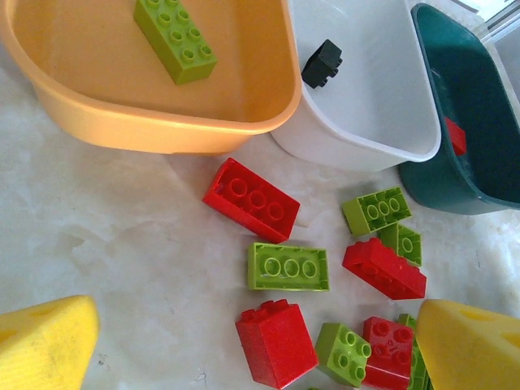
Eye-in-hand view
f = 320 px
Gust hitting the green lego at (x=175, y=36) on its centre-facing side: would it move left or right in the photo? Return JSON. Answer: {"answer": "left"}
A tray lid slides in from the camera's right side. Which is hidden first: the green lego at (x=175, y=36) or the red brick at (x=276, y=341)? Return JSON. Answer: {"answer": "the red brick"}
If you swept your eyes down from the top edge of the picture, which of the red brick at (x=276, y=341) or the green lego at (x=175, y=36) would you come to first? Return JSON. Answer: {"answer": "the green lego"}
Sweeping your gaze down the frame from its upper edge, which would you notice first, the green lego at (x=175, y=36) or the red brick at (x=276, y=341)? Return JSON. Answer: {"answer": "the green lego"}
